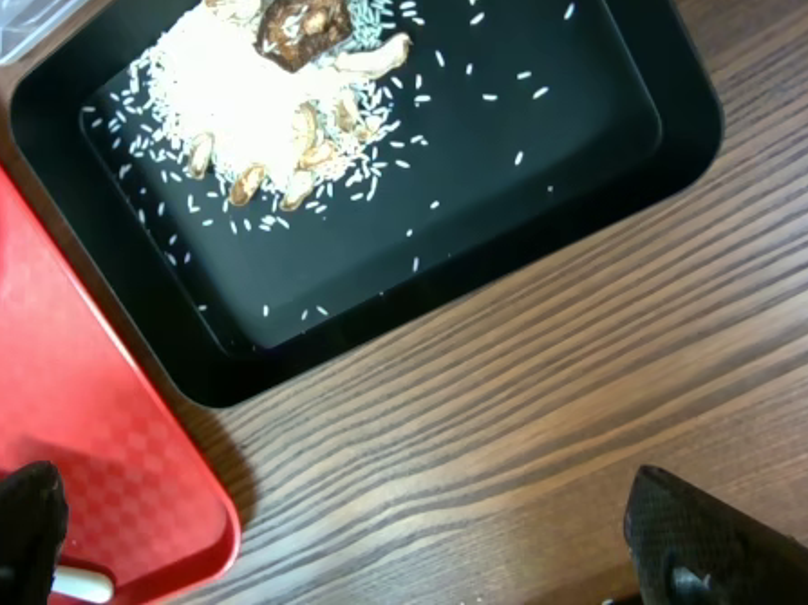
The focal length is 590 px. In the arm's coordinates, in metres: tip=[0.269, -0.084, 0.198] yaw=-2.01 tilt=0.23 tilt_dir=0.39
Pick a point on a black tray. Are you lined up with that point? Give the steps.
Black tray: pixel (617, 136)
Going straight down, the gripper lands at: (419, 240)
Offset right in the image ≈ 0.085 m
Offset up in the image ≈ 0.051 m
Image right, in the arm's axes = (cos(yaw), sin(yaw)) = (cos(-2.01), sin(-2.01)) = (-0.425, -0.905)
Image up, in the arm's axes = (-sin(yaw), cos(yaw)) = (0.905, -0.425)
Move = offset right * image right + offset up * image up = 0.085 * (-0.425, -0.905) + 0.051 * (0.905, -0.425) = (0.010, -0.099) m
Goal = tip + move = (0.269, -0.084) + (0.010, -0.099) = (0.279, -0.183) m
Length of the move = sqrt(0.010^2 + (-0.099)^2) = 0.100 m
Lined up (within 0.02 m)? 0.100 >= 0.02, so no
